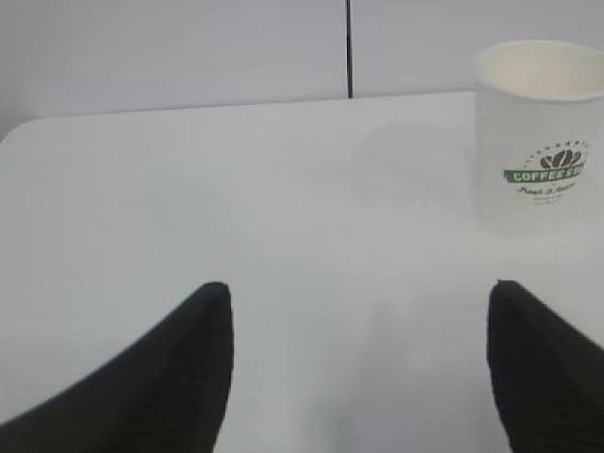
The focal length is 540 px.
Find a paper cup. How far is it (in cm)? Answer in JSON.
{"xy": [546, 136], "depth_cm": 30.9}
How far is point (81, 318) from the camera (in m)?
0.32
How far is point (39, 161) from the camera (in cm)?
46.8
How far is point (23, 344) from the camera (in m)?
0.31
